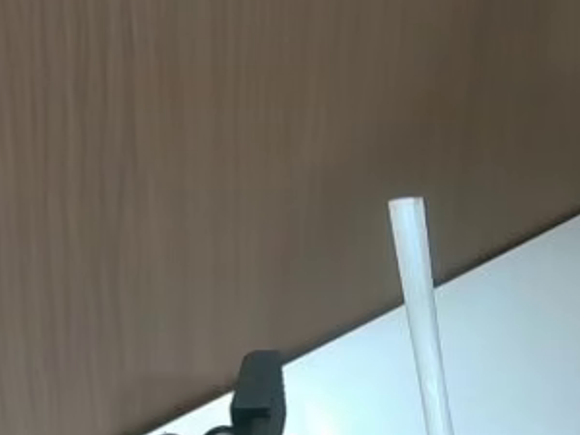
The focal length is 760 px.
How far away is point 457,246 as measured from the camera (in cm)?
58.9

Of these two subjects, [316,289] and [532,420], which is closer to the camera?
[532,420]

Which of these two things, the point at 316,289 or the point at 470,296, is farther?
the point at 470,296

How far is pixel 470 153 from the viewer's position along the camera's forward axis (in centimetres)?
55.9

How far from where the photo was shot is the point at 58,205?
1.128 ft

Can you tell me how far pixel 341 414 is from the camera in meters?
0.43

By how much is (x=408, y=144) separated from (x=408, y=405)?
0.17 metres

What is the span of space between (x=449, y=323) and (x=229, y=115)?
23.2 cm

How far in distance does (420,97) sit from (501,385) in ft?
0.63

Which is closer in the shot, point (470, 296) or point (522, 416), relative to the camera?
point (522, 416)

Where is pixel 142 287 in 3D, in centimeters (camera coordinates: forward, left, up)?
(39.0, 7.1, -3.4)

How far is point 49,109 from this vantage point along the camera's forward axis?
0.33m

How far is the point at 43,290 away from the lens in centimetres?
35.2

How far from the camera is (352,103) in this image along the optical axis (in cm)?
45.0

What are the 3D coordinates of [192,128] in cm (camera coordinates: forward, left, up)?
(37.8, 4.6, 4.3)

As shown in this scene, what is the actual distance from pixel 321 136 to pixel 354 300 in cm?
13.0

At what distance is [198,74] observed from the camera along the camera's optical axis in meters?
0.37

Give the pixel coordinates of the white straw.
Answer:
[428, 352]
